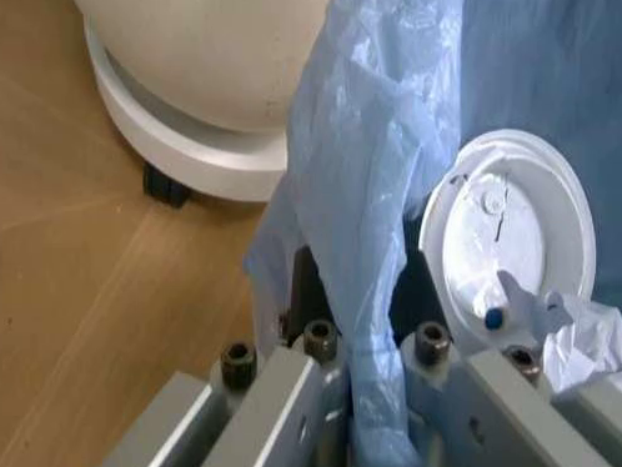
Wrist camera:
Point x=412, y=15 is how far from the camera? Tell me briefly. Roughly 10.8 centimetres.
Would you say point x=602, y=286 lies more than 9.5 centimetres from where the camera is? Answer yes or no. Yes
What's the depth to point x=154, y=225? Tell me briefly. Approximately 49.8 centimetres.
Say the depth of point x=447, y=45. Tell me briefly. 11.0 centimetres or so.
